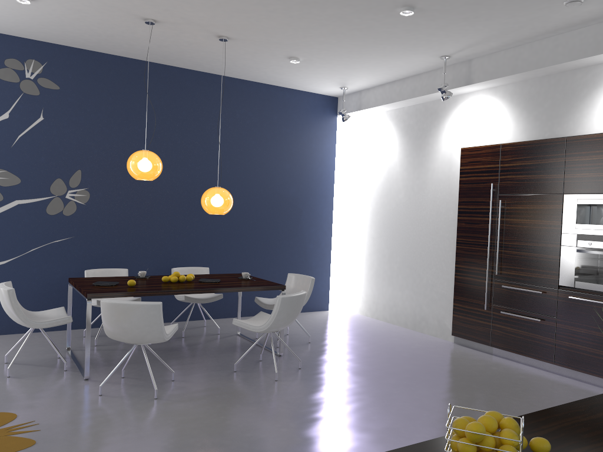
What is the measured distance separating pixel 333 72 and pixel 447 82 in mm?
1508

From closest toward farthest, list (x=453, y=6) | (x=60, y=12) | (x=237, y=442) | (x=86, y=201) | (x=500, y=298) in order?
1. (x=237, y=442)
2. (x=453, y=6)
3. (x=60, y=12)
4. (x=500, y=298)
5. (x=86, y=201)

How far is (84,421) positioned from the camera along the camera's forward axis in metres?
3.80

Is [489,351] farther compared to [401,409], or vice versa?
[489,351]

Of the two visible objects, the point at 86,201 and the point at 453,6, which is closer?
the point at 453,6

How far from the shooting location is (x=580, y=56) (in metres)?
5.09

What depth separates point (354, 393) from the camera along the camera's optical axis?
4.64 m

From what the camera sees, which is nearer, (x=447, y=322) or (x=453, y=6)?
(x=453, y=6)

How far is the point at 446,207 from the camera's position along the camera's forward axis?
690 centimetres

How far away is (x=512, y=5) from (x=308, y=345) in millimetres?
4172

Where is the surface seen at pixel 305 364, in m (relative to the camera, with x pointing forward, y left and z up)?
(5.47, -0.05, -1.45)

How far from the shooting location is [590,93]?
5306mm

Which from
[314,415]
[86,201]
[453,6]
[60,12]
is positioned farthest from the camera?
[86,201]

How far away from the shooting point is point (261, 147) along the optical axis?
25.7ft

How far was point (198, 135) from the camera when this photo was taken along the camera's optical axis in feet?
23.9

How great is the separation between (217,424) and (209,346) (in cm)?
221

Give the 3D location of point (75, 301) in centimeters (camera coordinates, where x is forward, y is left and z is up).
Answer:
(654, 284, -95)

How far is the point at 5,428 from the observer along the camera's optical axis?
3.62m

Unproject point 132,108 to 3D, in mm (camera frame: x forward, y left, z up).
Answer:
(6809, 2207, 1532)

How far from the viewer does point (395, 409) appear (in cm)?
430

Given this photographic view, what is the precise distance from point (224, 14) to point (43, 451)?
4.05 metres

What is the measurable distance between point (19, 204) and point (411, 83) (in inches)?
204

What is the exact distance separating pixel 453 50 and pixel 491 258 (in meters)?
2.45
